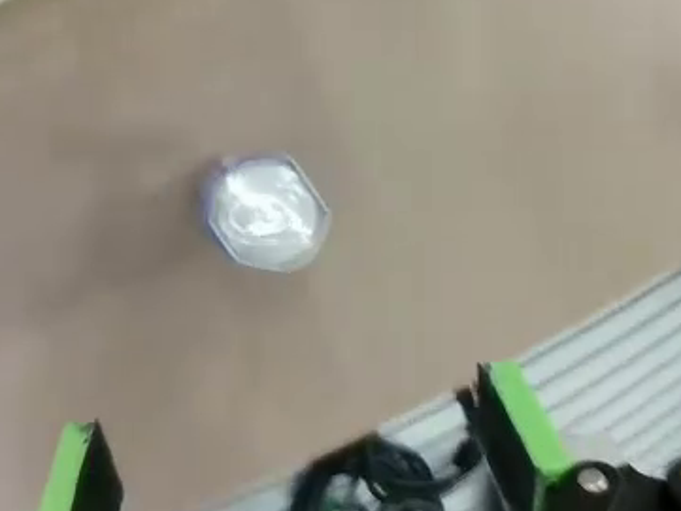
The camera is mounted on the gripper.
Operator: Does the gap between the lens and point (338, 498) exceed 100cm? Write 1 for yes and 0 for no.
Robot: 0
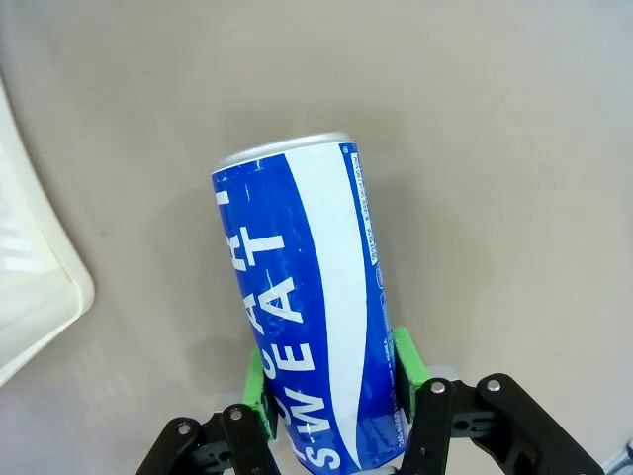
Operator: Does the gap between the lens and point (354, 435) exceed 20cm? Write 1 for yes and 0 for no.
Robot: 0
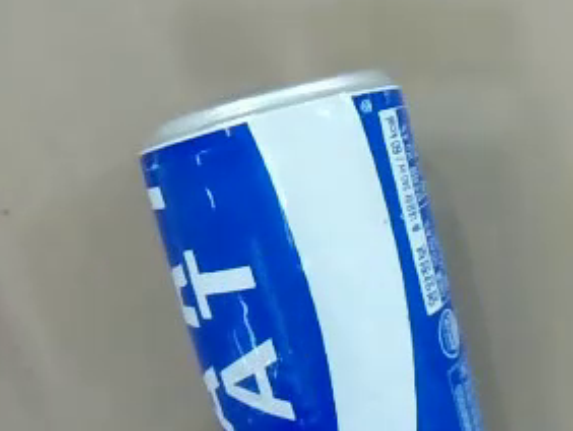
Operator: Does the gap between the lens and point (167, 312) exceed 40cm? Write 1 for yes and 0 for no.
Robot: 0
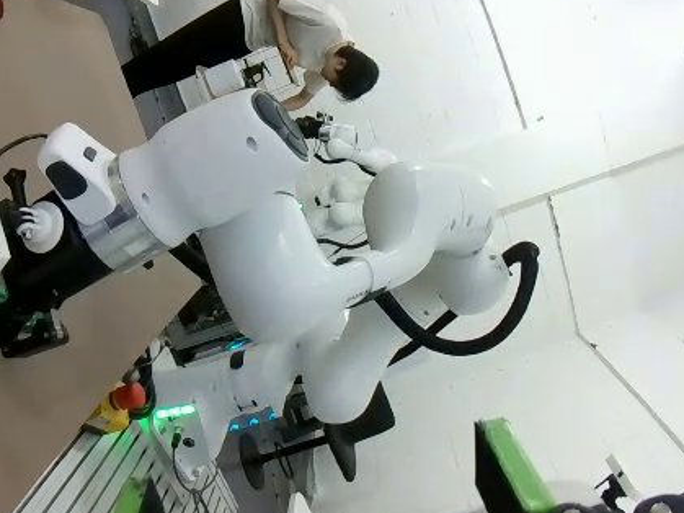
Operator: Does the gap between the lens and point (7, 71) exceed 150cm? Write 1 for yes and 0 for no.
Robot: 0
